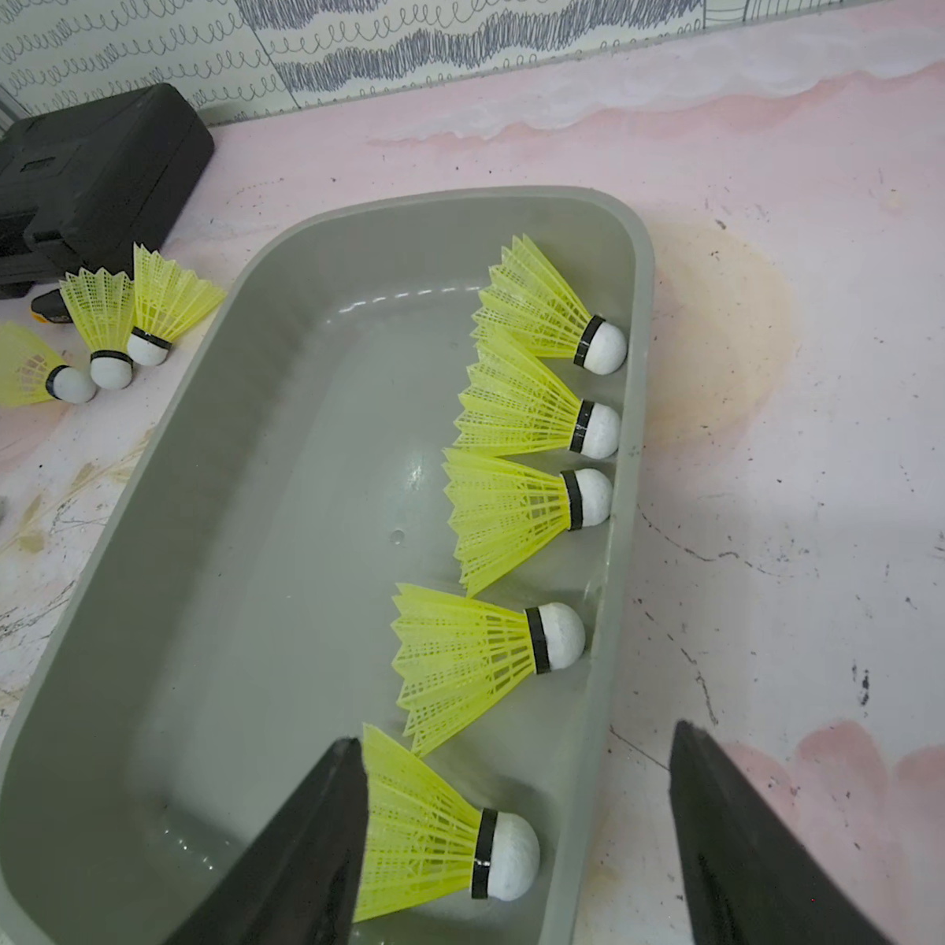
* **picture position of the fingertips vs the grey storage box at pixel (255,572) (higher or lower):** Lower
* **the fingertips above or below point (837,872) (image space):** Above
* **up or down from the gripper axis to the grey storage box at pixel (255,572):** Down
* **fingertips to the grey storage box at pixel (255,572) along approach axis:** 182 millimeters
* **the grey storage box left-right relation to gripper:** Left
